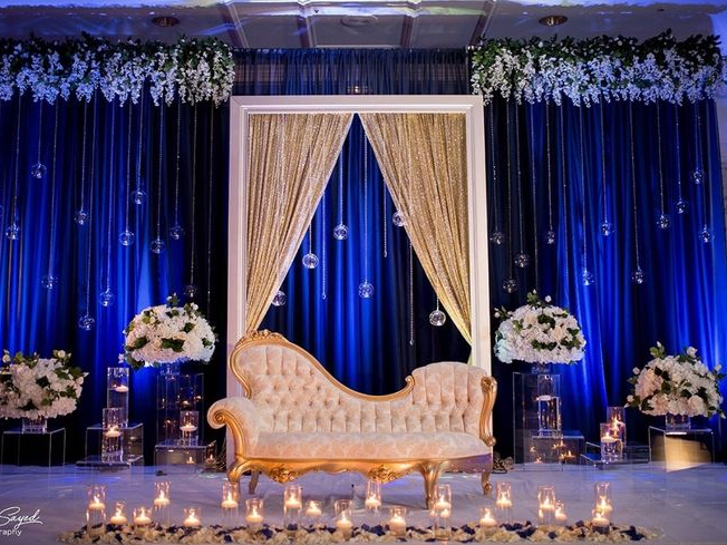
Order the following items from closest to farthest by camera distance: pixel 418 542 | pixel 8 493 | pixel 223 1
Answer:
pixel 418 542 < pixel 8 493 < pixel 223 1

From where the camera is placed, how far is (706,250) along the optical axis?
296 inches

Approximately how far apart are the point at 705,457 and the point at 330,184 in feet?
12.7

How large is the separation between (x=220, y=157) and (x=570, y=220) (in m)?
3.20

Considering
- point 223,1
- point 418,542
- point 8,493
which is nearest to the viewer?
point 418,542

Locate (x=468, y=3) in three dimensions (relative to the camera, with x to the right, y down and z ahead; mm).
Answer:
(860, -2195, 6833)

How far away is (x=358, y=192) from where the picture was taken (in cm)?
750

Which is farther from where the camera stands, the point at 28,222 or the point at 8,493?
the point at 28,222

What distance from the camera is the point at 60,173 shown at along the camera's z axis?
7.45 m

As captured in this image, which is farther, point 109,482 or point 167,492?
point 109,482

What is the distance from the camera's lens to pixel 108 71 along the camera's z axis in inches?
288

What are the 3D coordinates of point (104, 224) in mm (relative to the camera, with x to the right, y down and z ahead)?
(-2298, -425, 7396)

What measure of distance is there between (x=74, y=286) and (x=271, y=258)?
1.81 meters

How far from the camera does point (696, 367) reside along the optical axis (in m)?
6.79

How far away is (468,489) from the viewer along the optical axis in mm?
5844

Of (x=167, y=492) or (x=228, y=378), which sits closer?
(x=167, y=492)

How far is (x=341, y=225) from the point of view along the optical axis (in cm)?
710

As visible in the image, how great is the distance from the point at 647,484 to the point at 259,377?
290cm

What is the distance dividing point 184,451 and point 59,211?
2.48 m

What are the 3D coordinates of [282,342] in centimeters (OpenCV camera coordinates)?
(-59, 51, 610)

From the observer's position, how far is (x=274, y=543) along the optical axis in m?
4.18

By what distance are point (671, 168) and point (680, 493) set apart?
317 centimetres

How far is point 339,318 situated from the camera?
7362 mm
